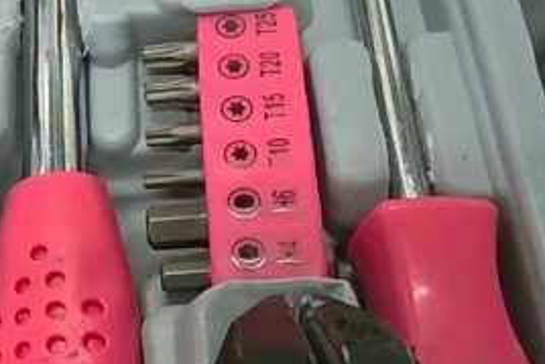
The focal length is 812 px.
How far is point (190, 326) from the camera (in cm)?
10.3
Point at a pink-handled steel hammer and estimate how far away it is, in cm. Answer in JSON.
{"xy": [56, 344], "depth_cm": 10.3}
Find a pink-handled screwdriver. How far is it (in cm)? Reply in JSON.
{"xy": [431, 283], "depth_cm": 10.2}
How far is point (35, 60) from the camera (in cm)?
12.4
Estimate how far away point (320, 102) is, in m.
0.12
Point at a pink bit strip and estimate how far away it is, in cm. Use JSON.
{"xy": [247, 143], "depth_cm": 11.7}
